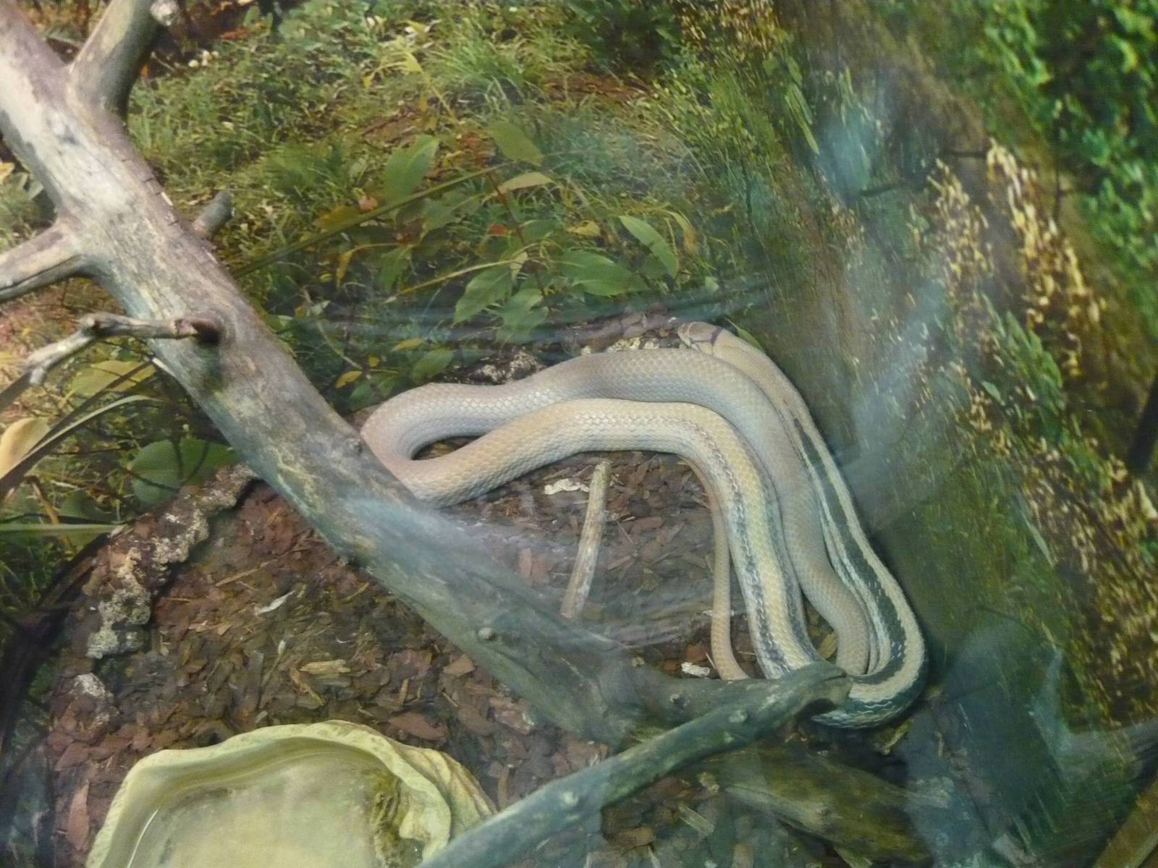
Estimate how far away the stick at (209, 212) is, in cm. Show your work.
Edges: (232, 194), (197, 234)
True size ≈ 4.2 cm
Apparent size = √((232 - 197)² + (234 - 194)²) = 53 px
Focal length ≈ 1100 px
Depth = focal length × true size / apparent size = 1100 × 4.2 / 53 = 87.2 cm
